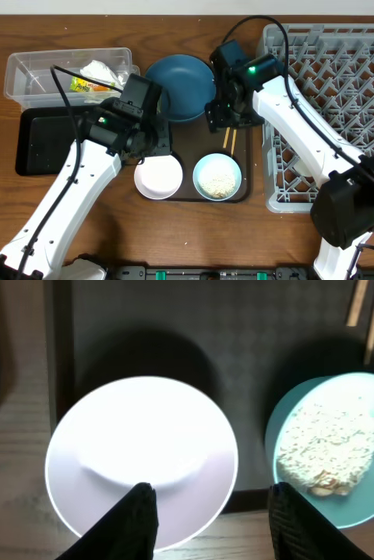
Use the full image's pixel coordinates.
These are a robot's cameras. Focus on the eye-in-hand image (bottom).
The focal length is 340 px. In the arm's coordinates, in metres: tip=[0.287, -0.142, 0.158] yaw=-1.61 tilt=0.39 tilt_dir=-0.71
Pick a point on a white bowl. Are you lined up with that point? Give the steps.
White bowl: at (143, 457)
Going straight down, the gripper lands at: (157, 398)
Error right in the picture ≈ -0.009 m
Error up in the picture ≈ -0.049 m
Picture right, in the arm's axes = (cos(yaw), sin(yaw)) = (cos(-1.61), sin(-1.61)) = (-0.039, -0.999)
Picture up, in the arm's axes = (-sin(yaw), cos(yaw)) = (0.999, -0.039)
Move = error right × picture right + error up × picture up = -0.009 × (-0.039, -0.999) + (-0.049) × (0.999, -0.039) = (-0.049, 0.011) m
Target = tip + move = (0.287, -0.142) + (-0.049, 0.011) = (0.238, -0.131) m
Length of the move = √((-0.049)² + 0.011²) = 0.050 m
Lined up (within 0.02 m)? 0.050 ≥ 0.02, so no
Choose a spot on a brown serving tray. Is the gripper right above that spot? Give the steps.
Brown serving tray: at (238, 307)
Going straight down, the gripper lands at: (157, 398)
Error right in the picture ≈ 0.064 m
Error up in the picture ≈ 0.064 m
Picture right, in the arm's axes = (cos(yaw), sin(yaw)) = (cos(-1.61), sin(-1.61)) = (-0.039, -0.999)
Picture up, in the arm's axes = (-sin(yaw), cos(yaw)) = (0.999, -0.039)
Move = error right × picture right + error up × picture up = 0.064 × (-0.039, -0.999) + 0.064 × (0.999, -0.039) = (0.061, -0.066) m
Target = tip + move = (0.287, -0.142) + (0.061, -0.066) = (0.348, -0.208) m
Length of the move = √(0.061² + (-0.066)²) = 0.090 m
Lined up (within 0.02 m)? 0.090 ≥ 0.02, so no
